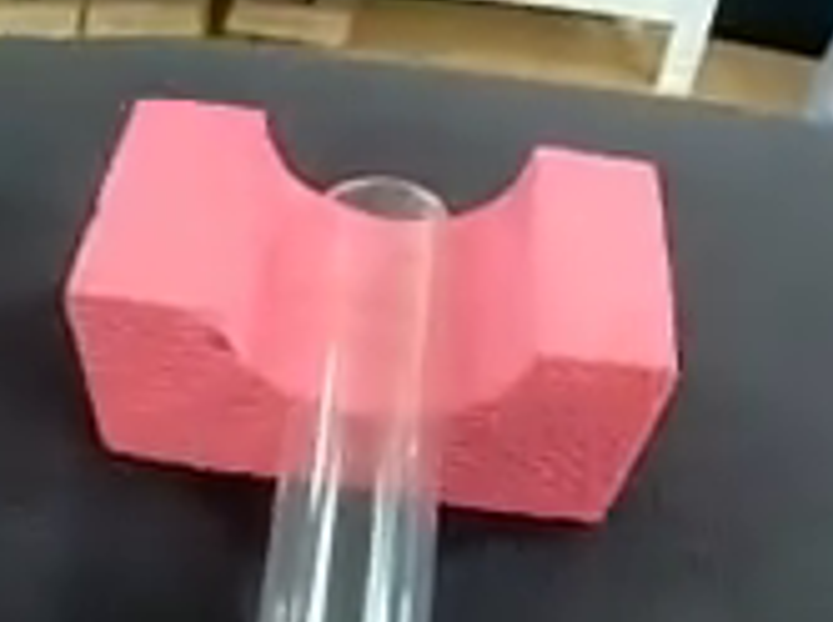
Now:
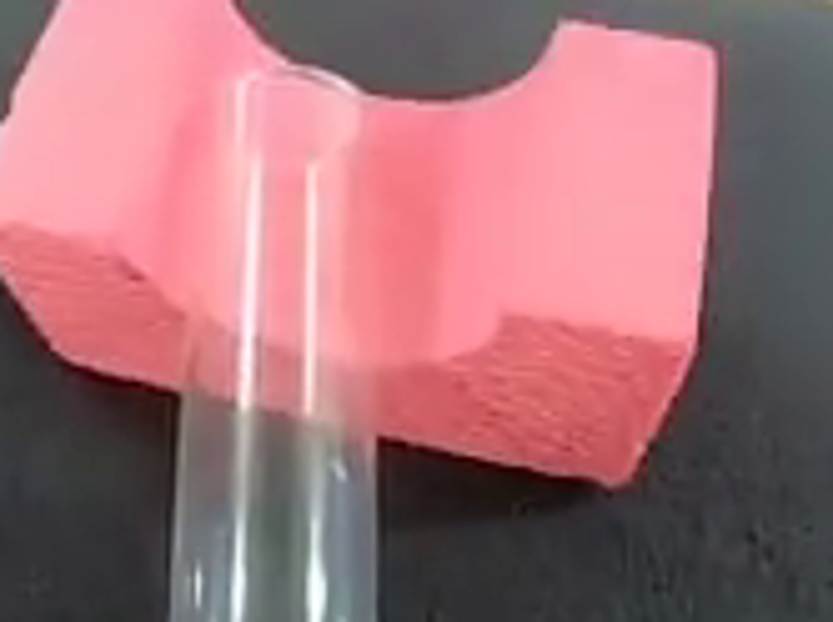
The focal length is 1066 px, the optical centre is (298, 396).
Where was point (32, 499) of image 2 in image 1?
[83, 576]
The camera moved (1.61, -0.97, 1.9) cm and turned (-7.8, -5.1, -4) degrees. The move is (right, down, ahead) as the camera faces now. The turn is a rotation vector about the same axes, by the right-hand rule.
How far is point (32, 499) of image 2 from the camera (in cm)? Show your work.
Match in image 1: (83, 576)
Lens distortion: small
Corrected for the turn = (83, 576) rotated by (7.8, 5.1, 4) degrees = (176, 416)
Shift in x = 176 - 32 = 144 px
Pixels from centre = 176 - 298 = -122 px
Depth = (focal length * move right - pixels from centre * move ahead) / shift = (1066 * 1.61 - (-122) * 1.9) / 144 = (1716.26 - (-231.8)) / 144 = 1948.06 / 144 = 13.5 cm
